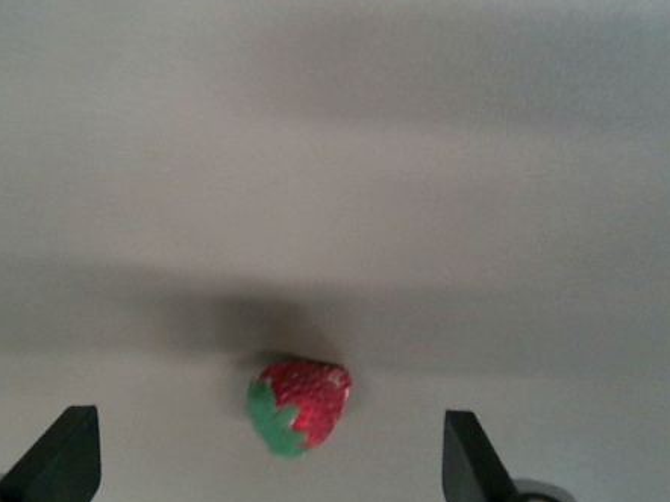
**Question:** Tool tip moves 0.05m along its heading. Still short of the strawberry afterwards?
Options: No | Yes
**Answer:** No

